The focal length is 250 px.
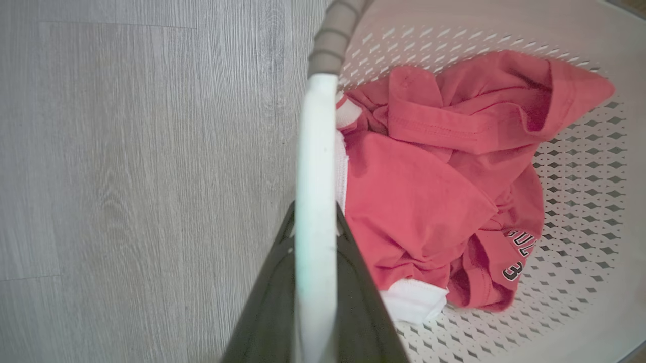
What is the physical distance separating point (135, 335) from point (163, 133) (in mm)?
278

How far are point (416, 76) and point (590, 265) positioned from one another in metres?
0.232

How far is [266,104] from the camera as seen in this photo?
360mm

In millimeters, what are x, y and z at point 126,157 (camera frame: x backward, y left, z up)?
(-314, 253, 20)

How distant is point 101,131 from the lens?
0.305 m

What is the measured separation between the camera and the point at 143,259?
321 mm

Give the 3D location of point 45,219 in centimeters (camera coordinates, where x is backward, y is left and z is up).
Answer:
(-29.1, 34.6, -5.9)

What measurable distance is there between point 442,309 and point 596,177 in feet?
0.605

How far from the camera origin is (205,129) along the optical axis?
1.109ft

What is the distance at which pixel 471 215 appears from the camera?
0.181 metres

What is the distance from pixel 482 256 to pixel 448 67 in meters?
0.163

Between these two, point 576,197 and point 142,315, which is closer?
point 576,197

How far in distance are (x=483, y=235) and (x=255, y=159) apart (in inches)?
11.39

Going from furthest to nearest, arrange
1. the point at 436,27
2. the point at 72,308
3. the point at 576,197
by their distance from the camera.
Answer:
the point at 72,308, the point at 576,197, the point at 436,27

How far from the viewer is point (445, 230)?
0.589ft

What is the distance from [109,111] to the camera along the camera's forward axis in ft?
1.007

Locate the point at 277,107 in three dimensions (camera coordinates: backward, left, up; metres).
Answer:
(-0.364, 0.064, 0.097)

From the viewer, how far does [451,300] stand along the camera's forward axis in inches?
8.19

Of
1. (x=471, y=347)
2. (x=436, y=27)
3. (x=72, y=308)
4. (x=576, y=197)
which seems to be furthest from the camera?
(x=72, y=308)

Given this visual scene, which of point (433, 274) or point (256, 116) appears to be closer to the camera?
point (433, 274)

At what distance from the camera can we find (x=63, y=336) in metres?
0.299

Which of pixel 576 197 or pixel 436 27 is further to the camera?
pixel 576 197

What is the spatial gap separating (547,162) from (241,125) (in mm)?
365
